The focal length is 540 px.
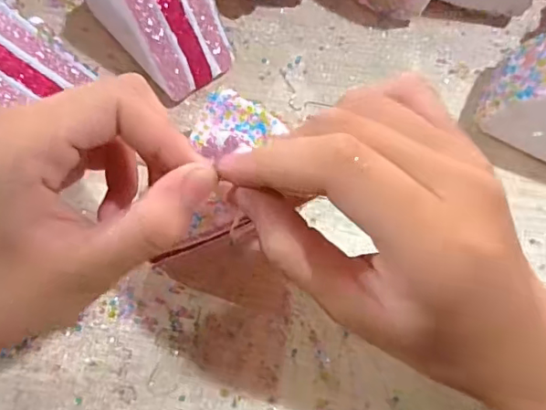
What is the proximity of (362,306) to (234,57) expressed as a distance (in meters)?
0.182

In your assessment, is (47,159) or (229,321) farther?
(229,321)

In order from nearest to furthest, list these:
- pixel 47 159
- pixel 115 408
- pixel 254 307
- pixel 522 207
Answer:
pixel 47 159, pixel 115 408, pixel 254 307, pixel 522 207

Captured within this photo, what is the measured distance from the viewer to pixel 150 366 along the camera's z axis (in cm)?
25.9

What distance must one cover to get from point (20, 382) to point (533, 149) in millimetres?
293

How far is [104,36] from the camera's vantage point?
314 mm

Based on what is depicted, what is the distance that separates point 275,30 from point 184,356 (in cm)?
19.9

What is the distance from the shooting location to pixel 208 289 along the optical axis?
0.900 feet

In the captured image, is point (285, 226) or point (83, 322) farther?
point (83, 322)

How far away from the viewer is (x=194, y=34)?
290 millimetres

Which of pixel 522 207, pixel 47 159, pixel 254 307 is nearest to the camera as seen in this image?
pixel 47 159

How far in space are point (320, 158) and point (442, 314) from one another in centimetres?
5.7

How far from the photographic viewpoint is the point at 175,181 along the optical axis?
0.563ft

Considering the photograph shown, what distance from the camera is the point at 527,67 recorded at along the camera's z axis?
30.4 cm

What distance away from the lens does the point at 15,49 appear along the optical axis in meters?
0.241

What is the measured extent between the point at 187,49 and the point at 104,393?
17.9 centimetres

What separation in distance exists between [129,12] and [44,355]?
0.176 m

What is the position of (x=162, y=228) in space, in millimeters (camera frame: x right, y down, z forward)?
(-36, 7, 170)

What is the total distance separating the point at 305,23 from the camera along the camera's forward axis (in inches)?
13.30

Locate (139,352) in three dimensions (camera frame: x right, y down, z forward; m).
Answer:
(-0.065, 0.070, 0.261)

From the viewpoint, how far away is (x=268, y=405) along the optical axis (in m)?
0.264

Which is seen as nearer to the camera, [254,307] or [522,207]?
[254,307]

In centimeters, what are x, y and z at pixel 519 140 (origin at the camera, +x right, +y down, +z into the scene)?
(13.5, -3.7, 31.5)
